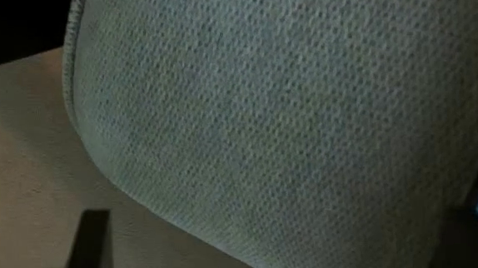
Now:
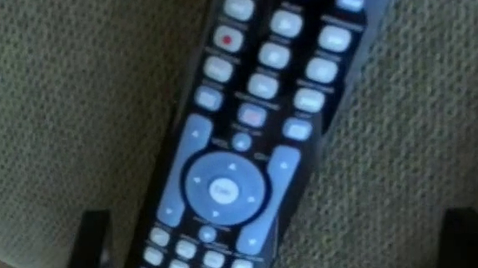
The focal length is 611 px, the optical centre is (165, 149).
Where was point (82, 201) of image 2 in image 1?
[380, 188]
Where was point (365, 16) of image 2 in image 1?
out of view
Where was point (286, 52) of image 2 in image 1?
out of view
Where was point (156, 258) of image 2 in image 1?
out of view
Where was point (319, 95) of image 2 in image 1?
out of view
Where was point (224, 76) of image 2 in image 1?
out of view
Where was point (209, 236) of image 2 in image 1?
out of view
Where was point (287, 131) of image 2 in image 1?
out of view
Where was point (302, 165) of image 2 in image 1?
out of view
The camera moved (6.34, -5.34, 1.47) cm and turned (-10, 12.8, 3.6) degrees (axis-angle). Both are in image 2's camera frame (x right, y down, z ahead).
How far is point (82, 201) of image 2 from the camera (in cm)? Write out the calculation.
Same point in image 1: (380, 188)
Lens distortion: small
With the camera's turn undone = (380, 188) rotated by (10, -12.8, -3.6) degrees = (235, 73)
Parallax in x = 235 - 82 = 153 px
Pixels from centre = 235 - 165 = 70 px
Depth = (focal length · move right - pixels from centre · move ahead) / parallax = (611 · 6.34 - 70 · 1.47) / 153 = (3873.74 - 102.9) / 153 = 3770.84 / 153 = 24.6 cm
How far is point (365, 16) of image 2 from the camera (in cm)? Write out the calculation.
Same point in image 1: out of view, so can't triangulate
Depth by eye ≈ 17.0 cm
